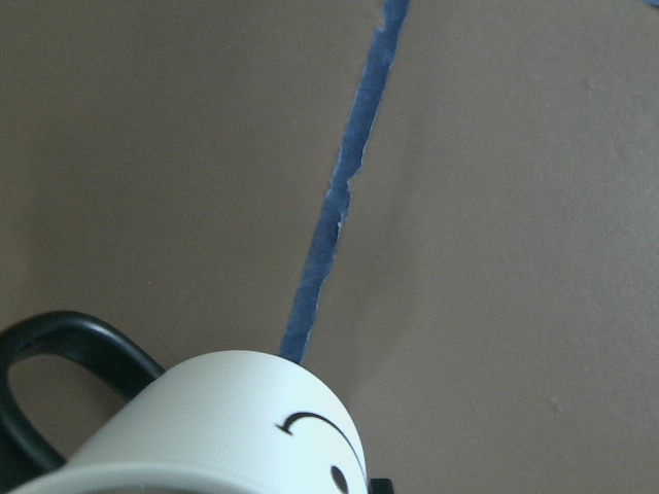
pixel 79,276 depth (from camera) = 6.9 inches
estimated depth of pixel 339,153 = 7.1 inches
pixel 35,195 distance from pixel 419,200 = 5.5 inches
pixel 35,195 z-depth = 6.8 inches
